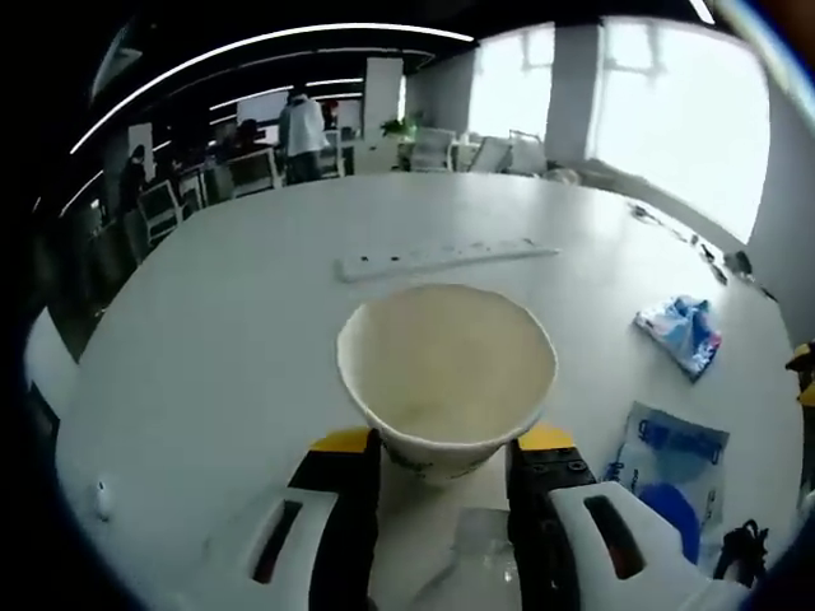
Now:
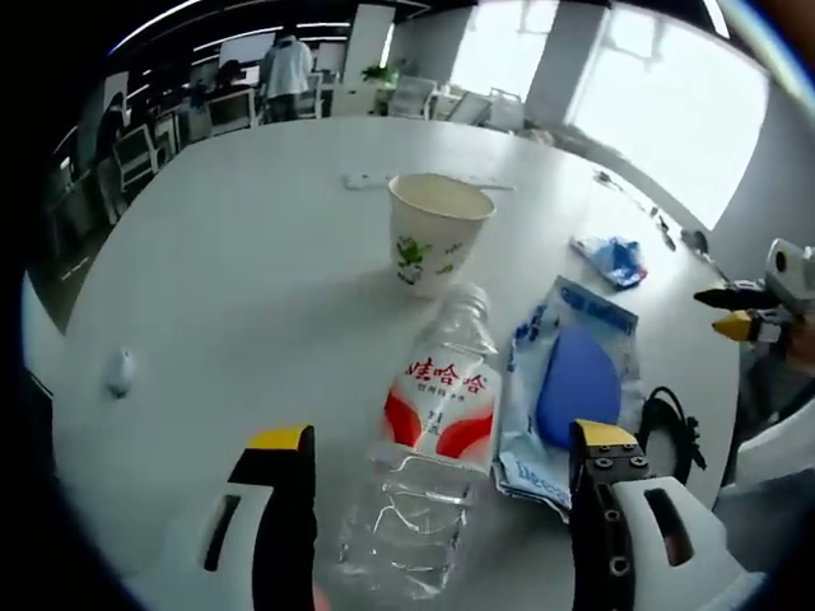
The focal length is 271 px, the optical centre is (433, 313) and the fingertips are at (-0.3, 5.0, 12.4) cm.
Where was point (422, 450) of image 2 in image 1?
out of view
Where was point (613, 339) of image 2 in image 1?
[698, 476]
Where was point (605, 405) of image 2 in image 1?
out of view
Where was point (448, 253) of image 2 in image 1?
[464, 468]
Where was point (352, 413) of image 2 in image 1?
out of view
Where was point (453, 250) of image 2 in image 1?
[471, 465]
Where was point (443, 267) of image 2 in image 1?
[460, 473]
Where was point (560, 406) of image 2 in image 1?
out of view
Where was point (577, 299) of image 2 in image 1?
[659, 433]
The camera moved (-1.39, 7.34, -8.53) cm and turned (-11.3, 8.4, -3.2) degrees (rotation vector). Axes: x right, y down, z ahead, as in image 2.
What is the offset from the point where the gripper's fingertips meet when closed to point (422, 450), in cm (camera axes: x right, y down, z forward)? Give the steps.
Match in image 1: out of view, so can't triangulate
Depth ≈ 9.1 cm
Right of the camera ≈ -0.4 cm
Down from the camera ≈ 5.0 cm
From the fingertips = (right, down, depth) - fingertips = (-0.4, 5.0, 9.1) - (-0.3, 5.0, 12.4) = (-0.1, 0.0, -3.3) cm
Between the fingers? maybe
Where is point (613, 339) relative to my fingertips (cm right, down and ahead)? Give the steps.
Match in image 1: (698, 476)
Lens distortion: too large to triangulate
Depth ≈ 21.9 cm
Right of the camera ≈ 17.3 cm
Down from the camera ≈ 2.5 cm
From the fingertips = (right, down, depth) - fingertips = (17.3, 2.5, 21.9) - (-0.3, 5.0, 12.4) = (17.6, -2.5, 9.5) cm
Between the fingers? no
